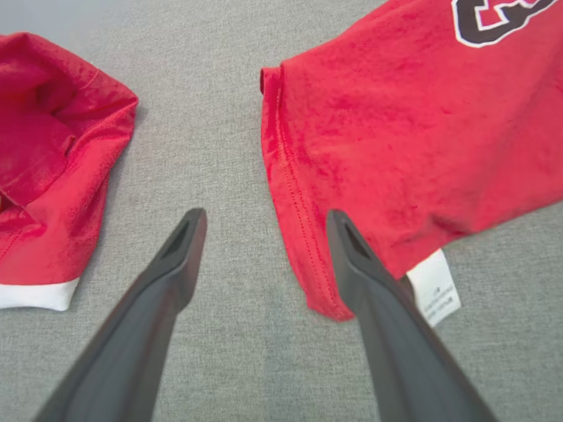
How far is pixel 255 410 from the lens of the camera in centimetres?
15.5

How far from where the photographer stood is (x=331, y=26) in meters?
0.243

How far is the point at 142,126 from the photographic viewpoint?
9.24 inches

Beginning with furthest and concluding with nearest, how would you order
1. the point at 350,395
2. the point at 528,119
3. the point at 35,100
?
1. the point at 35,100
2. the point at 528,119
3. the point at 350,395

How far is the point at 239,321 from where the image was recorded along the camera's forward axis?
0.554 feet

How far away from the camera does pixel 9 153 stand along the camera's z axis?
0.173 meters

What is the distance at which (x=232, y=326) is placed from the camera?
0.168m

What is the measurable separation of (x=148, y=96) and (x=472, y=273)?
262mm

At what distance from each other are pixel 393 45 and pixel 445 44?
3.2 cm

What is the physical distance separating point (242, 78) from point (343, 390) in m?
0.218

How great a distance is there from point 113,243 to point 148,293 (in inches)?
5.89

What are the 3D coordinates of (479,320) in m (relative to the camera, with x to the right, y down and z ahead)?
(0.095, 0.053, 0.153)

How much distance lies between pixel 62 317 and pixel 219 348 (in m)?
0.109

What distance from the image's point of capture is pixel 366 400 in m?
0.150

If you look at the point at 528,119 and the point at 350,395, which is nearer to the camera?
the point at 350,395

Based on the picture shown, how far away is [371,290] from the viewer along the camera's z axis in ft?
0.255

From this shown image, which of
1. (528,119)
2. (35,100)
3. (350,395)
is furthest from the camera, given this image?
(35,100)

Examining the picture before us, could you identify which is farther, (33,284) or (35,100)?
(35,100)

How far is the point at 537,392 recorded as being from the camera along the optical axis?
0.141 metres

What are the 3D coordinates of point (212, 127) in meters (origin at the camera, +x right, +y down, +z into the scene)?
(-0.051, -0.062, 0.220)

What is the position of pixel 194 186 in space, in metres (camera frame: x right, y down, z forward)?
(-0.059, -0.016, 0.202)

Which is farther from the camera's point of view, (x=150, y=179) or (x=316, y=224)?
(x=150, y=179)

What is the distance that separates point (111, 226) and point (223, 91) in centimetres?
13.1
